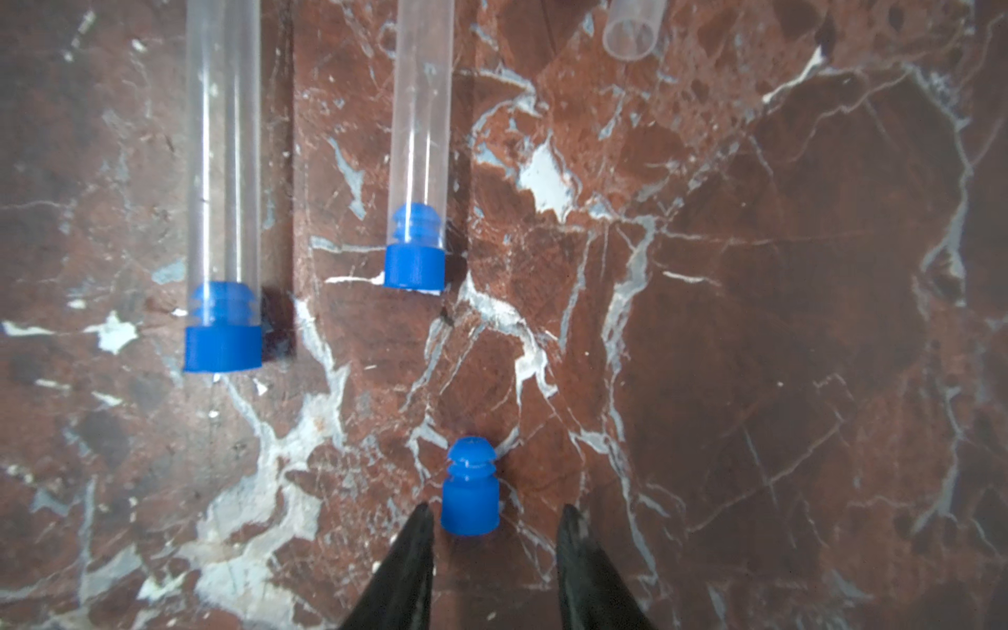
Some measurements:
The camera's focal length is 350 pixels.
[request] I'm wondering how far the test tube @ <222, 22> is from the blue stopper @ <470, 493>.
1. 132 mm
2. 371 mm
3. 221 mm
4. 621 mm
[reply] 1.
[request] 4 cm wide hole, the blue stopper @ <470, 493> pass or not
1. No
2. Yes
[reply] 2.
